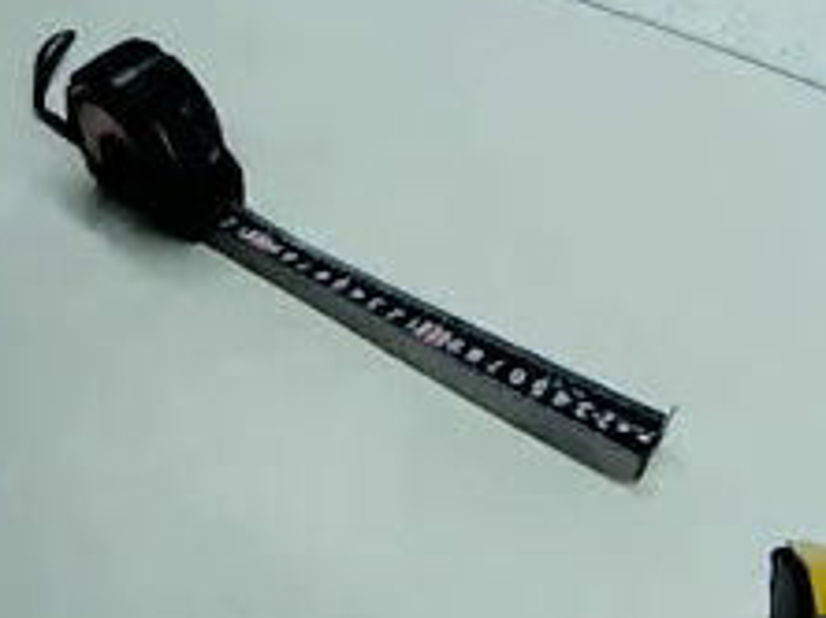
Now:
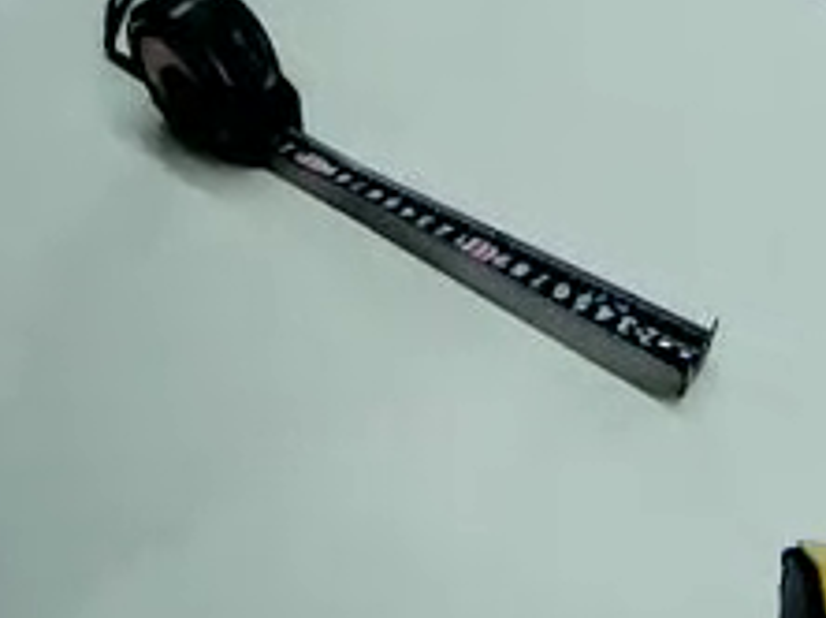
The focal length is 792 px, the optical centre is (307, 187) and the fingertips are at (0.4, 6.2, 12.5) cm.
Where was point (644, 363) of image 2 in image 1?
[601, 447]
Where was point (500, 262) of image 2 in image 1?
[454, 347]
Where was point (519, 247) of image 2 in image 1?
[473, 333]
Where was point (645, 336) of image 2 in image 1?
[602, 421]
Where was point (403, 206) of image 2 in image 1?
[352, 288]
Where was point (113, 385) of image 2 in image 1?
[55, 465]
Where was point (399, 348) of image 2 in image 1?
[350, 427]
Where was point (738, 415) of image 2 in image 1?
[694, 492]
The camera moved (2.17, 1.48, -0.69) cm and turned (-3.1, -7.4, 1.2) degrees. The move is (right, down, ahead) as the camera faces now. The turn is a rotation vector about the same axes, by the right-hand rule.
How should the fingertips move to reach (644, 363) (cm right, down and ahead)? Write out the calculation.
In image 1: (601, 447)
Lens distortion: large, but it has little effect on this depth
Without the rotation = (601, 447) rotated by (3.1, 7.4, -1.2) degrees = (723, 407)
Shift in x = 723 - 644 = 79 px
Pixels from centre = 723 - 307 = 416 px
Depth = (focal length * move right - pixels from centre * move ahead) / shift = (792 * 2.17 - 416 * (-0.69)) / 79 = (1718.64 - (-287.04)) / 79 = 2005.68 / 79 = 25.4 cm
Right of the camera ≈ 11.8 cm
Down from the camera ≈ 6.1 cm
From the fingertips = (right, down, depth) - fingertips = (11.8, 6.1, 25.4) - (0.4, 6.2, 12.5) = (11.4, -0.1, 12.9) cm
Between the fingers? no
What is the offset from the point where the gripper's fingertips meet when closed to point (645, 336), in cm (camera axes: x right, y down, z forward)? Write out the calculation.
In image 1: (602, 421)
Lens distortion: large, but it has little effect on this depth
Without the rotation = (602, 421) rotated by (3.1, 7.4, -1.2) degrees = (724, 380)
Shift in x = 724 - 645 = 79 px
Pixels from centre = 724 - 307 = 417 px
Depth = (focal length * move right - pixels from centre * move ahead) / shift = (792 * 2.17 - 417 * (-0.69)) / 79 = (1718.64 - (-287.73)) / 79 = 2006.37 / 79 = 25.4 cm
Right of the camera ≈ 11.7 cm
Down from the camera ≈ 5.2 cm
From the fingertips = (right, down, depth) - fingertips = (11.7, 5.2, 25.4) - (0.4, 6.2, 12.5) = (11.3, -1.0, 12.9) cm
Between the fingers? no
